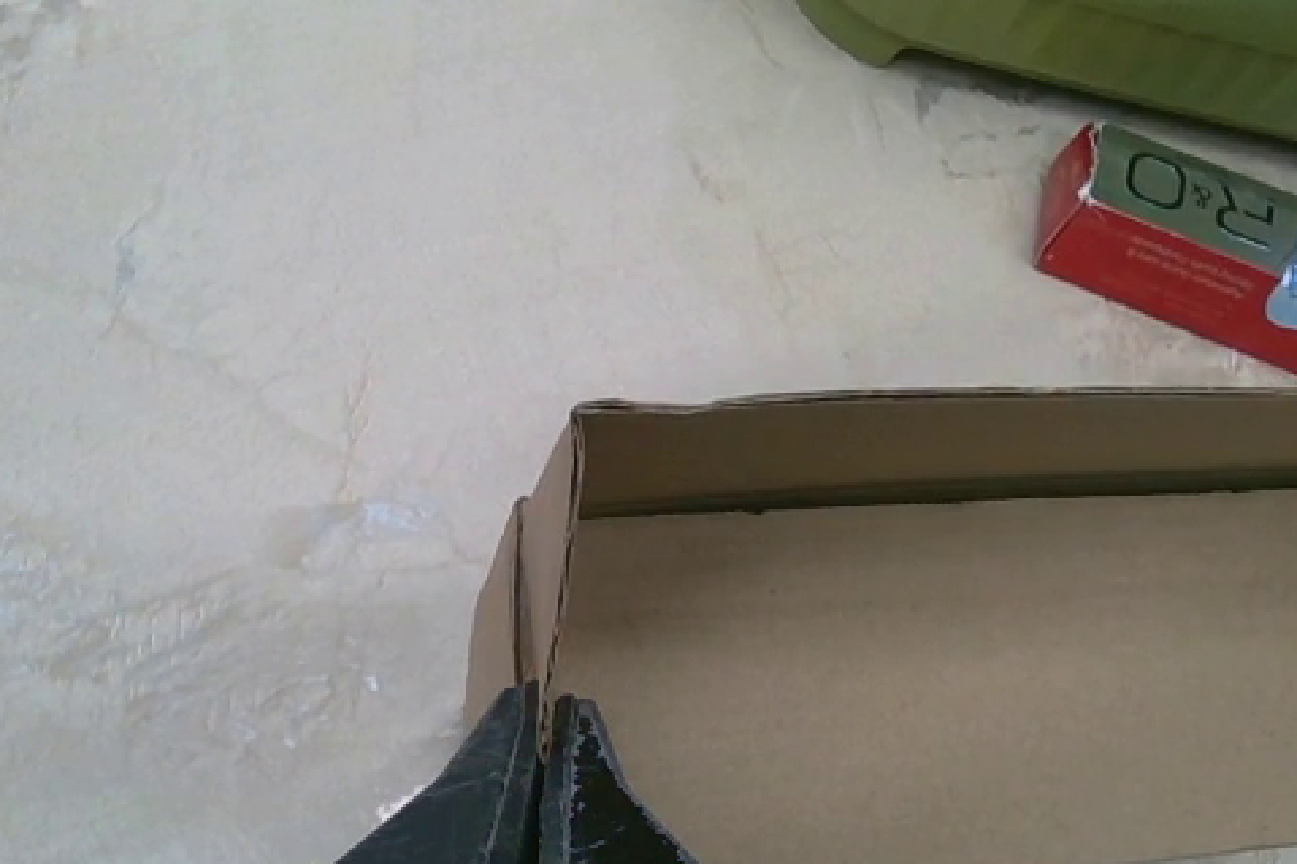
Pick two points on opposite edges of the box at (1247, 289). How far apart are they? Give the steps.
True size ≈ 6.0 cm
Edges: (1226, 343), (1285, 195)
Size in the image = √((1285 - 1226)² + (343 - 195)²) = 159 px
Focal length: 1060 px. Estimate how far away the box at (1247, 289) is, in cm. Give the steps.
Depth = focal length × true size / size in the image = 1060 × 6.0 / 159 = 40.0 cm
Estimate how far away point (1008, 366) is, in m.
0.416
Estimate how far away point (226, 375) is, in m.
0.362
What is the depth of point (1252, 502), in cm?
18.0
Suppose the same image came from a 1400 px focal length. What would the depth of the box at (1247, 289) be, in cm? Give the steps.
Depth = focal length × true size / size in the image = 1400 × 6.0 / 159 = 52.8 cm
